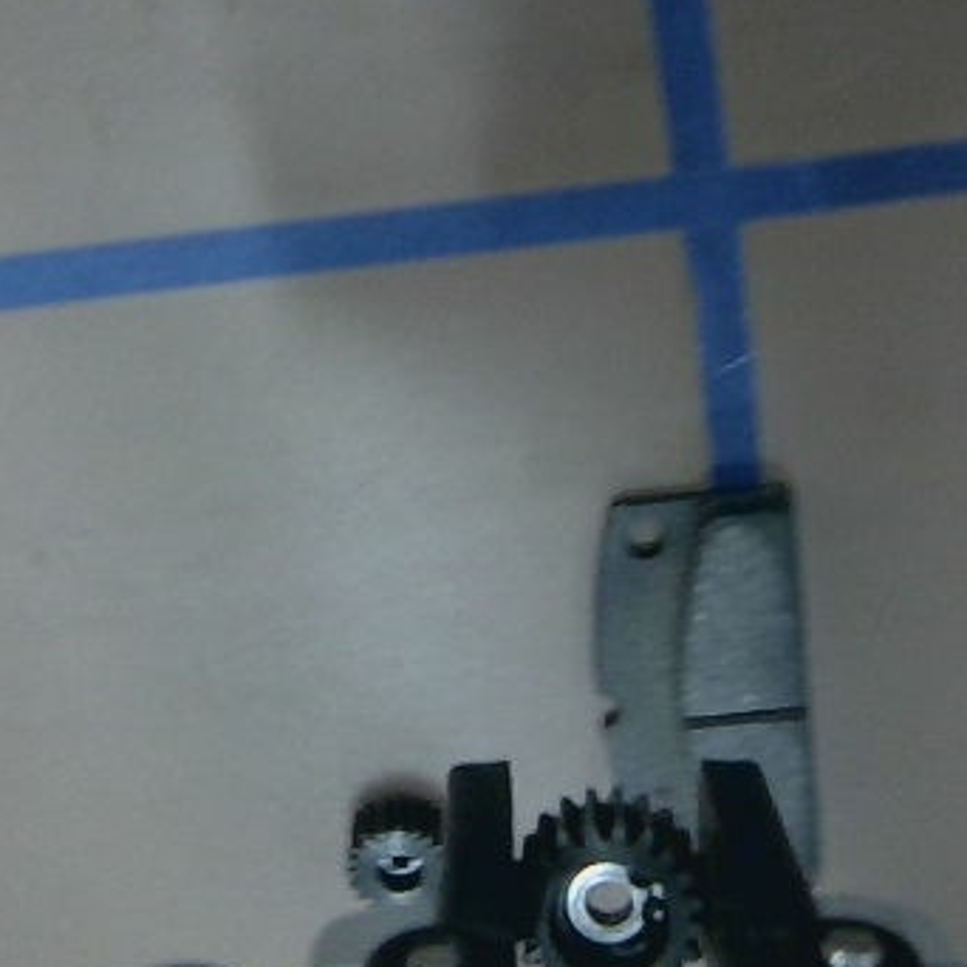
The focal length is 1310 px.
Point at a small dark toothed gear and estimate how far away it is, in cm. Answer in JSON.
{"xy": [612, 863], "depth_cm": 15.4}
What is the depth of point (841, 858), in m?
0.28
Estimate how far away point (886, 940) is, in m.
0.12
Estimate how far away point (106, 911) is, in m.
0.28
